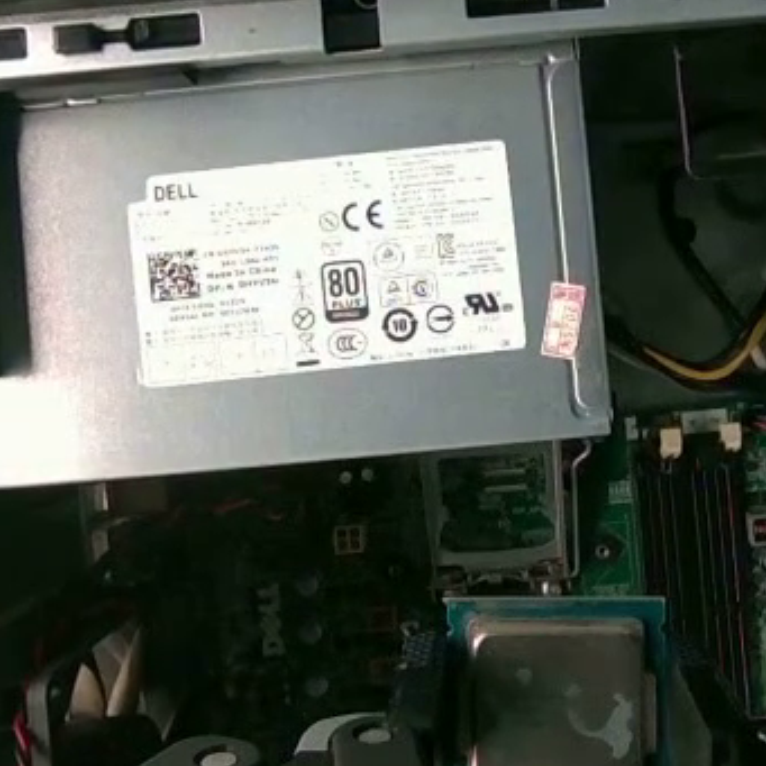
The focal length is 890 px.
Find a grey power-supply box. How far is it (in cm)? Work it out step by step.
Position in the image: (275, 281)
Opposite edges: (26, 290), (592, 238)
Span in the image = √((592 - 26)² + (290 - 238)²) = 568 px
Physical span ≈ 11.5 cm
Distance = focal length × physical span / span in the image = 890 × 11.5 / 568 = 18.0 cm
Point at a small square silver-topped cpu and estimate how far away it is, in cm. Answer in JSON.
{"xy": [553, 706], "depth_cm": 14.9}
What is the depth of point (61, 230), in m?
0.18
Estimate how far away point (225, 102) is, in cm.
17.9
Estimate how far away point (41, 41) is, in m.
0.17
